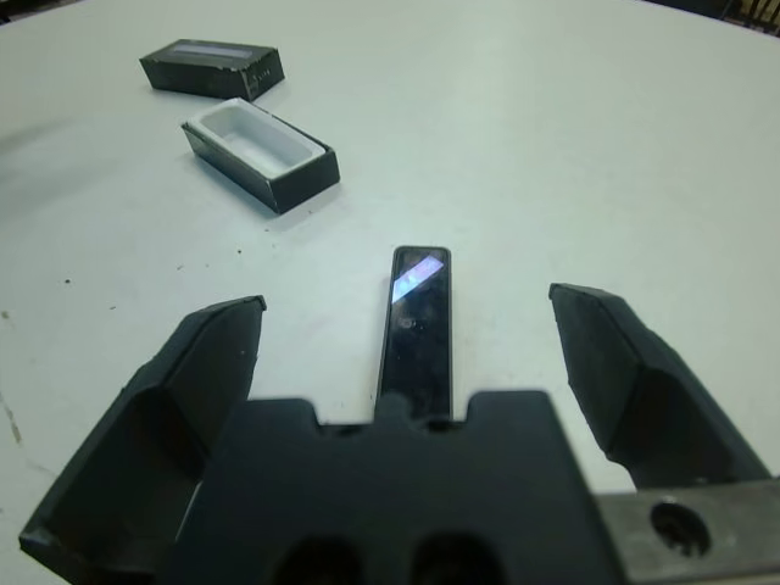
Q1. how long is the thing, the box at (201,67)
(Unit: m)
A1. Along its longest axis, the box at (201,67) measures 0.128m.

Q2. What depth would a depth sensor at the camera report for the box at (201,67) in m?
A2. The box at (201,67) appears at a camera distance of 0.297m.

